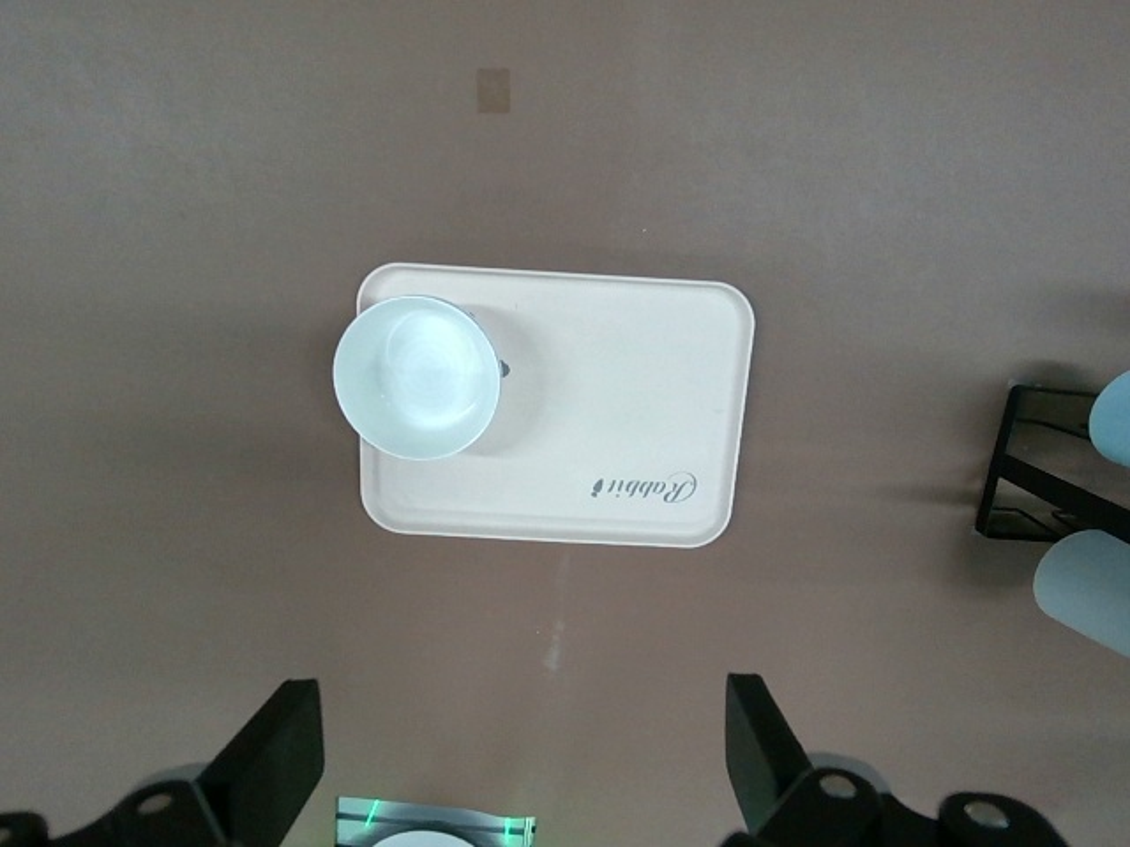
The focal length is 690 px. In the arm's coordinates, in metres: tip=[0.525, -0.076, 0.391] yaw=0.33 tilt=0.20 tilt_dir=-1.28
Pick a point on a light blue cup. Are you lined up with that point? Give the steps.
Light blue cup: pixel (417, 378)
Where the gripper would land: (560, 370)
Offset right in the picture ≈ -0.110 m
Offset up in the picture ≈ -0.001 m
Picture right, in the arm's axes = (cos(yaw), sin(yaw)) = (cos(0.33), sin(0.33)) = (0.946, 0.324)
Picture up, in the arm's axes = (-sin(yaw), cos(yaw)) = (-0.324, 0.946)
Move = offset right × picture right + offset up × picture up = -0.110 × (0.946, 0.324) + (-0.001) × (-0.324, 0.946) = (-0.104, -0.037) m
Target = tip + move = (0.525, -0.076) + (-0.104, -0.037) = (0.421, -0.113) m
Length of the move = √((-0.104)² + (-0.037)²) = 0.110 m
Lined up (within 0.02 m)? 0.110 ≥ 0.02, so no
